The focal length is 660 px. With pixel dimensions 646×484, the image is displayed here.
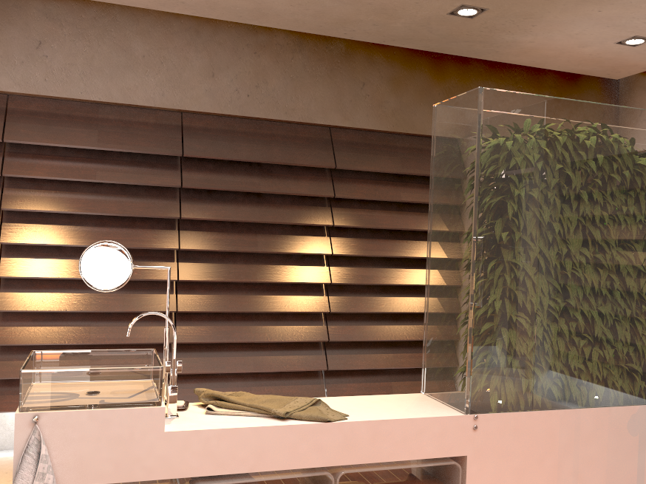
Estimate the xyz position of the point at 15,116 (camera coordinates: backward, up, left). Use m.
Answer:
(-3.76, 0.71, 1.75)

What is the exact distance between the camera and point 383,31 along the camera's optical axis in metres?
3.95

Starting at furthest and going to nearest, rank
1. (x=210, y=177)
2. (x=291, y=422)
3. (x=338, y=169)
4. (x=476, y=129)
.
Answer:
(x=338, y=169)
(x=210, y=177)
(x=476, y=129)
(x=291, y=422)

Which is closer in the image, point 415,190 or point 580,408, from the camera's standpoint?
point 580,408

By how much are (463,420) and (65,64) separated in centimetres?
299

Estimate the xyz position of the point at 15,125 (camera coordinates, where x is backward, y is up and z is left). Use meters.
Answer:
(-3.73, 0.66, 1.73)

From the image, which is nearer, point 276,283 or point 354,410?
point 354,410

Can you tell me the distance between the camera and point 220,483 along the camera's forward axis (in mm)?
2094

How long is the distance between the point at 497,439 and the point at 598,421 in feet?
1.52

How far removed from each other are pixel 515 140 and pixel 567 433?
1151 mm

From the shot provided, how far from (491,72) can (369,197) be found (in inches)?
53.4

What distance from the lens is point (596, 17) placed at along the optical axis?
355 centimetres

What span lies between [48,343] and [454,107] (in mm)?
2642

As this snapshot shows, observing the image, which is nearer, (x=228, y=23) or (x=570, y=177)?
(x=570, y=177)

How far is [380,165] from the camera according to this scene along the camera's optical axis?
4.41m

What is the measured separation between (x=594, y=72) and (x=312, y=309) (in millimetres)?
2611

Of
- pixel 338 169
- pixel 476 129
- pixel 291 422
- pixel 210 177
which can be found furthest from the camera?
pixel 338 169

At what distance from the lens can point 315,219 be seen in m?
4.26

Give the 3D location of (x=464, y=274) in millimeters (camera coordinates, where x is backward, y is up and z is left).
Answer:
(-2427, -121, -526)

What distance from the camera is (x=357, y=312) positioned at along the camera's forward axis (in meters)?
4.35

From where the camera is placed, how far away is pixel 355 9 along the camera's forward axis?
11.8 feet

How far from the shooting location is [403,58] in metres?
4.52

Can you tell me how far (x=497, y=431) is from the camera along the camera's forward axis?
243 centimetres
